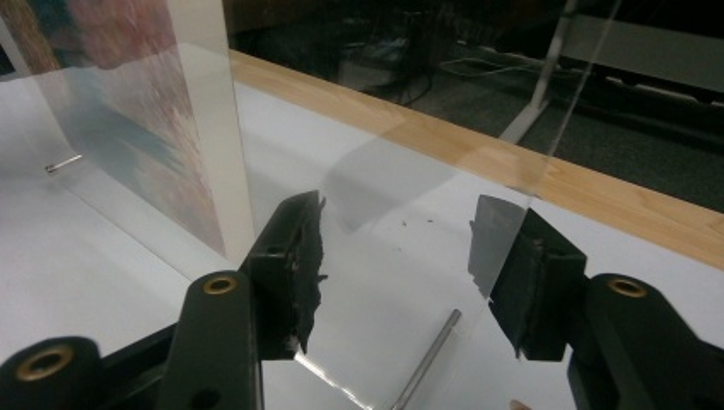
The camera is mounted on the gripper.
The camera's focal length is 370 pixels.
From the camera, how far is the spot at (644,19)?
1.267 m
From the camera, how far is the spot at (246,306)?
0.065 m
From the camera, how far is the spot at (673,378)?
0.050 m
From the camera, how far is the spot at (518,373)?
0.189 m
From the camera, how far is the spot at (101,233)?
0.257 m
